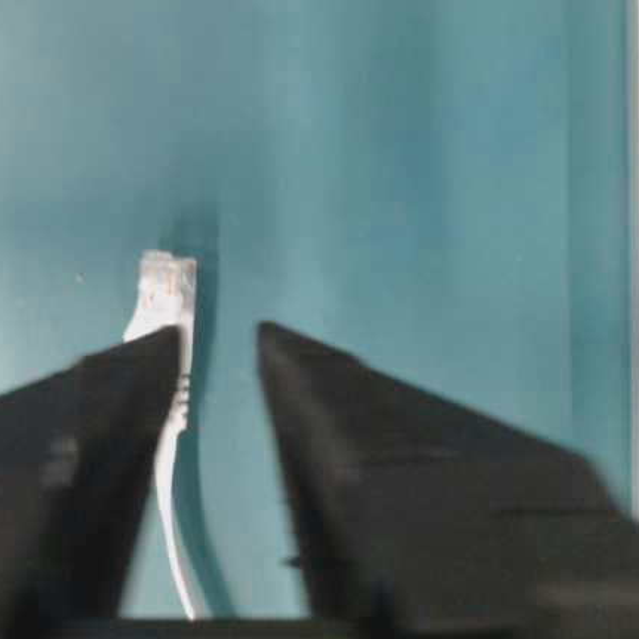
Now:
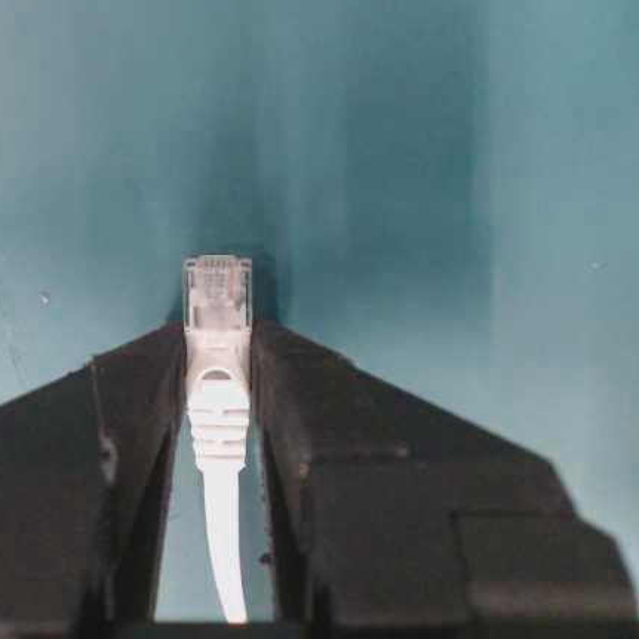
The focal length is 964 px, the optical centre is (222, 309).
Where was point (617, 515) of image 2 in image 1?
hidden
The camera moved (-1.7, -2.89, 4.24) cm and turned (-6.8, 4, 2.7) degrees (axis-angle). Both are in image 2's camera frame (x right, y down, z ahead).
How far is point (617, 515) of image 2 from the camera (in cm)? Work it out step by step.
In image 1: hidden, so can't triangulate
Estimated depth: about 17.0 cm
